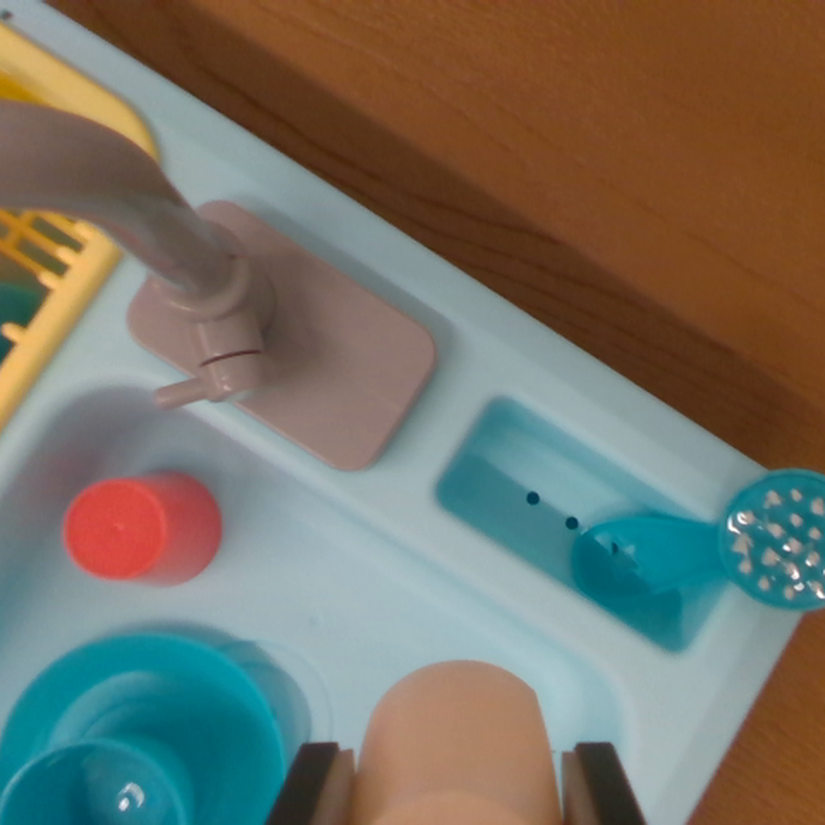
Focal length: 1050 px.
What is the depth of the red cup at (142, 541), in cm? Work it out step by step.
Actual span ≈ 3.2 cm
Edges: (142, 476), (142, 580)
Apparent span = 580 - 476 = 104 px
Distance from the camera = focal length * actual span / apparent span = 1050 * 3.2 / 104 = 32.3 cm
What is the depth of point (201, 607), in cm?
37.5
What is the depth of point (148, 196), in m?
0.201
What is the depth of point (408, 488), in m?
0.319
